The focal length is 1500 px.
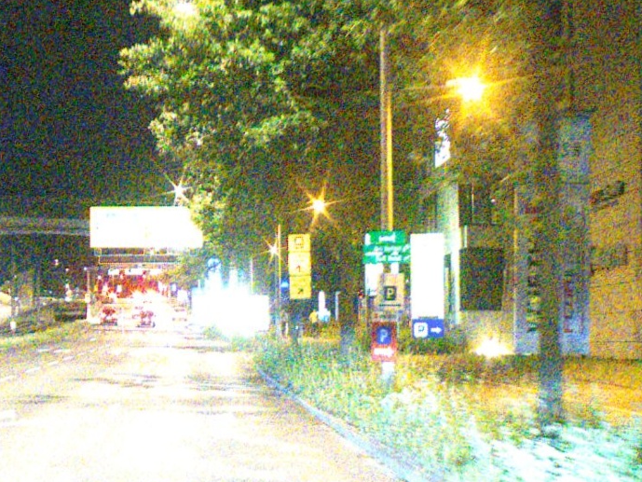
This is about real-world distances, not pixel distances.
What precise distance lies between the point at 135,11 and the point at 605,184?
902 inches

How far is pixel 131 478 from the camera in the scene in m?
14.3

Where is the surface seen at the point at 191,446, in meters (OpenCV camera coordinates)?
(-1.58, 2.38, 18.24)

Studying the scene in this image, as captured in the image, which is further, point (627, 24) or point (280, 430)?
point (627, 24)

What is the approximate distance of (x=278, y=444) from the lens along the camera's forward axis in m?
18.6

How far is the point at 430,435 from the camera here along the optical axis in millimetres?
16987

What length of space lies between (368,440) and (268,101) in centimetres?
1652

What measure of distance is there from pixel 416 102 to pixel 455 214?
46580 mm

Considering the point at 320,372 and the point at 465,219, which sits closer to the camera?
the point at 320,372

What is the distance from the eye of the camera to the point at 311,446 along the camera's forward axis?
18493 millimetres

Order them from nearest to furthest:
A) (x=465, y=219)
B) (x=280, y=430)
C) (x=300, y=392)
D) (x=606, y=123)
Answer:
(x=280, y=430)
(x=300, y=392)
(x=606, y=123)
(x=465, y=219)

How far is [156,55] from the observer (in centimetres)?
2993

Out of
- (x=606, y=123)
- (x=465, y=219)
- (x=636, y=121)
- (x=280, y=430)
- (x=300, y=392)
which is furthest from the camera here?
(x=465, y=219)

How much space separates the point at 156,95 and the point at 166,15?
1.68m

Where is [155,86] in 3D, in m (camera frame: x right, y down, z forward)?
(-3.14, -2.79, 28.54)

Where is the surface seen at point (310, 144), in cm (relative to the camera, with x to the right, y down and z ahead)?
(-21, -179, 2934)

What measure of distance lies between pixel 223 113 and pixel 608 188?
21222 millimetres

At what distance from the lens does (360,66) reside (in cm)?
2938

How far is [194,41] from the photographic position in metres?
28.7

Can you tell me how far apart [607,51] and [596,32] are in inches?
54.7

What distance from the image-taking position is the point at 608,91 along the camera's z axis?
48.7m

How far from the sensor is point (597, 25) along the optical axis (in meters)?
49.9

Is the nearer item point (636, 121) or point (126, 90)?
point (126, 90)
